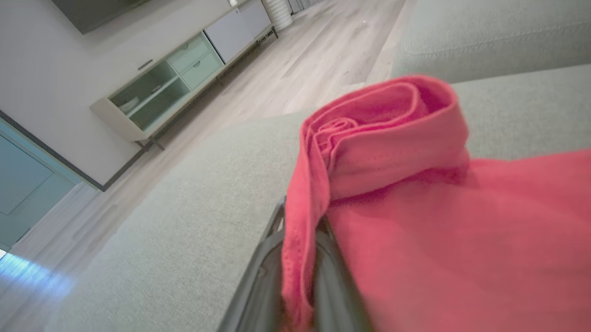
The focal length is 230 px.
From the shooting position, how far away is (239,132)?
40.9cm

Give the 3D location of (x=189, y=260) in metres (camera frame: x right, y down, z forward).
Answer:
(-0.104, 0.092, 0.215)

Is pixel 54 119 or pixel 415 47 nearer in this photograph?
pixel 415 47

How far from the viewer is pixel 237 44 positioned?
2.349 meters

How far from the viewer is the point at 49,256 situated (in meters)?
1.493

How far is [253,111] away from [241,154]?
1.261 metres

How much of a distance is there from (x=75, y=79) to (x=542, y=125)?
94.10 inches

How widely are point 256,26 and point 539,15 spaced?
106.69 inches

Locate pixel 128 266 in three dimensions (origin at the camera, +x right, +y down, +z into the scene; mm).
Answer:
(-201, 121, 262)

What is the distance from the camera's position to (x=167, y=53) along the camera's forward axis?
1.819m

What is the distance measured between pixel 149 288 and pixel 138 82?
2.034 m

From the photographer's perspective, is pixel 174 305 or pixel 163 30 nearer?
pixel 174 305

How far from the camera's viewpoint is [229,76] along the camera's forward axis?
260.0cm

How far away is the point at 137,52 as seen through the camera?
6.453 feet

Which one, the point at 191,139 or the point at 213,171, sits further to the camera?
the point at 191,139

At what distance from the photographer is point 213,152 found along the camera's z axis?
389mm

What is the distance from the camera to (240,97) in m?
1.860

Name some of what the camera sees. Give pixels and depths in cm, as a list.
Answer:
- low cabinet (184, 77): 194.1 cm
- red cloth (416, 193): 11.6 cm
